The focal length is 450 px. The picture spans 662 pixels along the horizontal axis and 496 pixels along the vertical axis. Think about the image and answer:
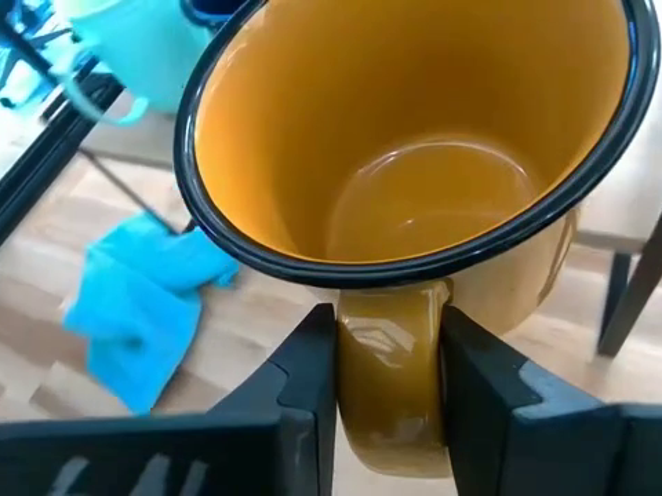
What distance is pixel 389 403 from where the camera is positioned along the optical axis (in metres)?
0.088

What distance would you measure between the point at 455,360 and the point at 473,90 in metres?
0.097

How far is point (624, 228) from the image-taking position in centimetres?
18.7

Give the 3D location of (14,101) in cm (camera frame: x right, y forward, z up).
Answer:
(-204.3, 295.8, 94.9)

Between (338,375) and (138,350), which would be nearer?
(338,375)

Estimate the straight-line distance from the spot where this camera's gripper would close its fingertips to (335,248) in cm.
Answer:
5.0

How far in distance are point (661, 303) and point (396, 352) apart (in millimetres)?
307

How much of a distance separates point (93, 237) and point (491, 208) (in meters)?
0.528

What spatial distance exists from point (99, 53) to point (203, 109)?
0.217 m

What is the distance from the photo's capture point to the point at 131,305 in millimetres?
402

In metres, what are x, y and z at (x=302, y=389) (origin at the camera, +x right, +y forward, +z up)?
(-0.004, 0.066, -0.021)

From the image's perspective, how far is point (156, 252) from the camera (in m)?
0.438

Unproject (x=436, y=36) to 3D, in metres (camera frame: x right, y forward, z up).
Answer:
(0.033, 0.137, 0.065)

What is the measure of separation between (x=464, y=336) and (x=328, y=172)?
0.089 meters

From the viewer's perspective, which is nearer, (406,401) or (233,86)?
(406,401)

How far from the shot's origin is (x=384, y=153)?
0.162m

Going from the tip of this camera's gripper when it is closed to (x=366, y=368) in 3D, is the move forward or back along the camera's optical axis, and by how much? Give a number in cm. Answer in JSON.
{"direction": "back", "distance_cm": 2.0}

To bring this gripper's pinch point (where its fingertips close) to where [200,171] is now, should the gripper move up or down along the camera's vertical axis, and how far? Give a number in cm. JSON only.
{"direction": "up", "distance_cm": 3.8}

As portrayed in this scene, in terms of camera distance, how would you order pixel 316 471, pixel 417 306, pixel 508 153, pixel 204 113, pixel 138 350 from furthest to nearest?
pixel 138 350
pixel 508 153
pixel 204 113
pixel 417 306
pixel 316 471

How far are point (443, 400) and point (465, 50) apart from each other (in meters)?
0.104

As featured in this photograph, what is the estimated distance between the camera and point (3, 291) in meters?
0.552

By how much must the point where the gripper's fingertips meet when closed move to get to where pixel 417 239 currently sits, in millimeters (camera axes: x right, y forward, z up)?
(13, 34, 22)

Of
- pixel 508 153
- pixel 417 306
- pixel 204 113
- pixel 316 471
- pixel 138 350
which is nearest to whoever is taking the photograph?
pixel 316 471

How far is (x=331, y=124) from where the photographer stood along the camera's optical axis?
0.502 feet

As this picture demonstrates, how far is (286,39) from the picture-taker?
0.138 metres

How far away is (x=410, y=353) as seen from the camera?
8.8 centimetres

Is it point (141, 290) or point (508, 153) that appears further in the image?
point (141, 290)
